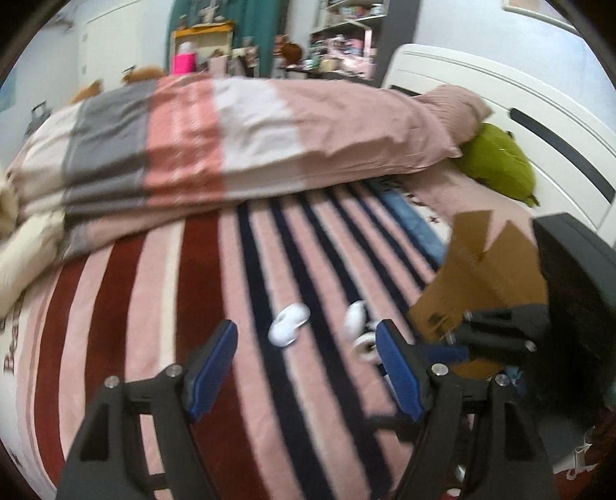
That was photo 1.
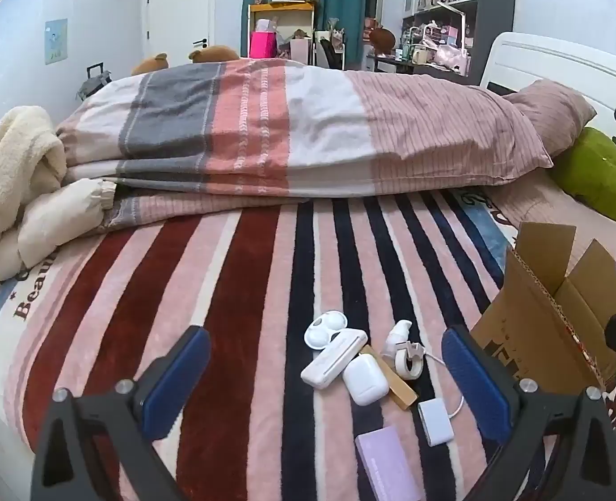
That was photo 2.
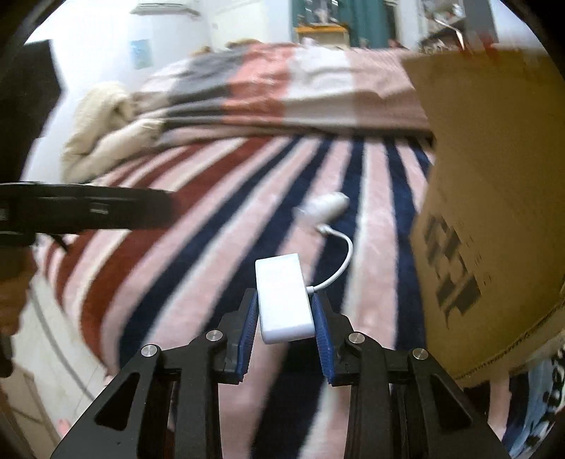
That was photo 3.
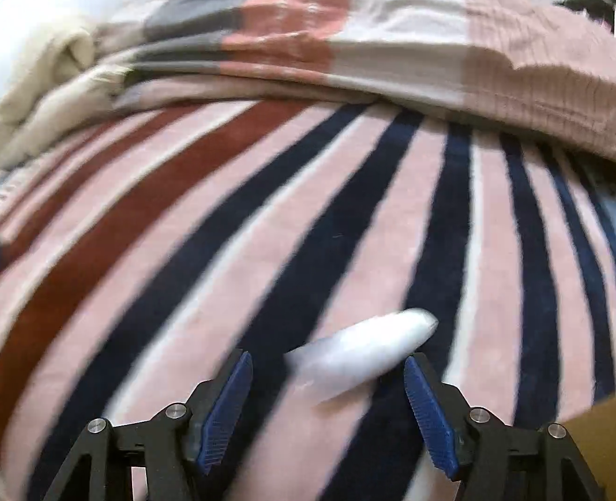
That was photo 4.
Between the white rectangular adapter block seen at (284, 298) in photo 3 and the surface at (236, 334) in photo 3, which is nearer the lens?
surface at (236, 334) in photo 3
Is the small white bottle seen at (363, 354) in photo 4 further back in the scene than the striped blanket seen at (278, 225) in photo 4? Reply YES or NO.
NO
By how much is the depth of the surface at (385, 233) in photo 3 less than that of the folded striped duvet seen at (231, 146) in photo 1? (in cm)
20.4
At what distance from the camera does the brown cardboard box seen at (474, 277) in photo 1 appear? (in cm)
19.5
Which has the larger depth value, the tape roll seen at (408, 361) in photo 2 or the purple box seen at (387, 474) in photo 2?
tape roll
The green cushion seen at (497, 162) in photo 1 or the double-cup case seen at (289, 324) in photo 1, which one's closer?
double-cup case
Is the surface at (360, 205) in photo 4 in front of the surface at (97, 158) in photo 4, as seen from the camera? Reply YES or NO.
YES
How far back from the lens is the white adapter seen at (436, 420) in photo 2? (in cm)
22.1
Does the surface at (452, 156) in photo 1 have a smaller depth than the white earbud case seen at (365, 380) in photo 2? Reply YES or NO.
NO
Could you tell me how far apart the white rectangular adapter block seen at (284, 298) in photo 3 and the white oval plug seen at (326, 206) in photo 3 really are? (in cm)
13.1
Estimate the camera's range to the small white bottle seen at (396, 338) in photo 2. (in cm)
29.4
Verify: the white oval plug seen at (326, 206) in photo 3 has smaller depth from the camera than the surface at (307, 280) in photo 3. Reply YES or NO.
NO
